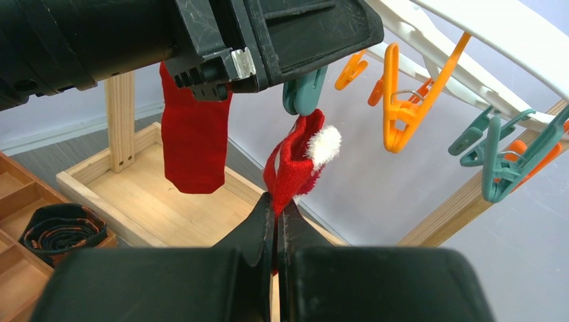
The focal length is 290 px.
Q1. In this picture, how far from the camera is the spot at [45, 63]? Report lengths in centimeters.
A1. Around 8.9 centimeters.

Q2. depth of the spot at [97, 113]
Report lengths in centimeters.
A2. Its depth is about 73.1 centimeters.

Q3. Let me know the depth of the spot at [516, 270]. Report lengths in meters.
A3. That's 0.494 meters.

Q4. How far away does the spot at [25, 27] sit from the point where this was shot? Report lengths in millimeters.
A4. Depth: 82 millimeters.

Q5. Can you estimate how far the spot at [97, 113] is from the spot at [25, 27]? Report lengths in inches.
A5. Approximately 30.1 inches.

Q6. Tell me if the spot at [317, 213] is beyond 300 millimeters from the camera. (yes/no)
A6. yes

